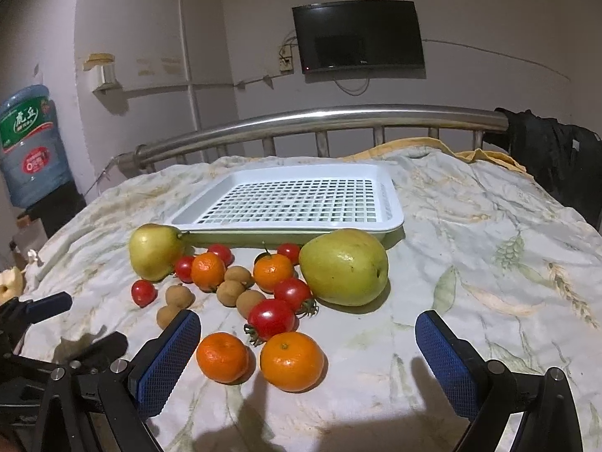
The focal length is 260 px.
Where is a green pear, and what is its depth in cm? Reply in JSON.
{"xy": [344, 267], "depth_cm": 18.2}
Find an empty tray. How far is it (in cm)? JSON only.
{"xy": [292, 201], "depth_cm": 39.7}
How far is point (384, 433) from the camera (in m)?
0.11
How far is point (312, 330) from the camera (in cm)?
19.3
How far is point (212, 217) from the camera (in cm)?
38.3
